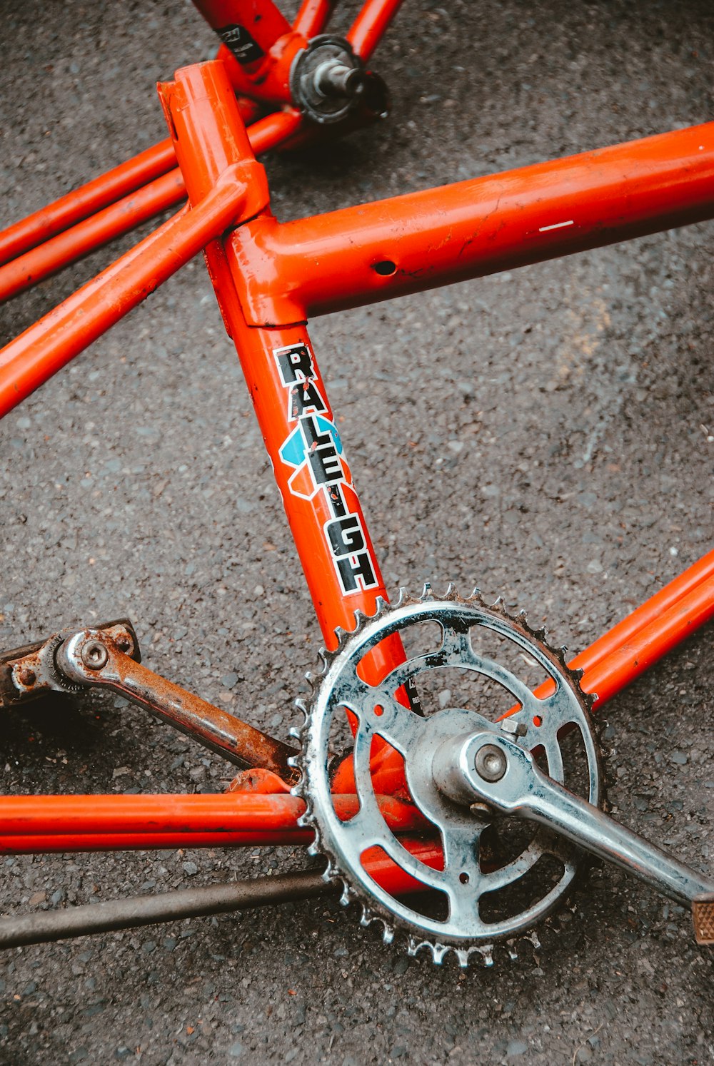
I'd like the distance from the camera to the spot at pixel (220, 595).
Answer: Its depth is about 32.5 inches.
Depth estimate for the crank arm at (151, 694), please.
Answer: Roughly 26.6 inches from the viewpoint.
Note to self: check how much farther the spot at pixel (21, 730) is from the camera than the silver chainring at (418, 748).
Answer: The gap is 5.1 inches.
Give the depth of the spot at pixel (210, 349) relative to the camera.
Answer: The depth is 35.4 inches.
Camera-to-spot at pixel (139, 584) range?
Answer: Roughly 32.6 inches from the viewpoint.
Roughly how far is the silver chainring at (418, 748) from the spot at pixel (210, 349) in the actual scene?
Answer: Around 14.6 inches.
how far away is the spot at pixel (139, 584) from the crank arm at (151, 694)
Answer: Just about 6.4 inches.
Could you tell me how far apart the spot at pixel (21, 730) and the spot at pixel (220, 595) really are?
Answer: ~5.7 inches
